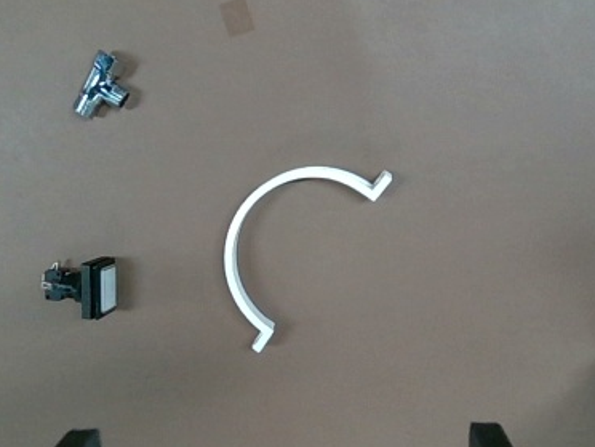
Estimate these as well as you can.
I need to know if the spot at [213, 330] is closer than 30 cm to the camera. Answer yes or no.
No.

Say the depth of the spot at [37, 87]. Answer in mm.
551 mm.

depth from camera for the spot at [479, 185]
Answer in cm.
54.9 cm.

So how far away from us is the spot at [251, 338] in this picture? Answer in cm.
57.8 cm.

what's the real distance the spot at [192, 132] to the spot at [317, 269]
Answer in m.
0.166 m.

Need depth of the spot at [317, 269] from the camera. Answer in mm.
567 mm.

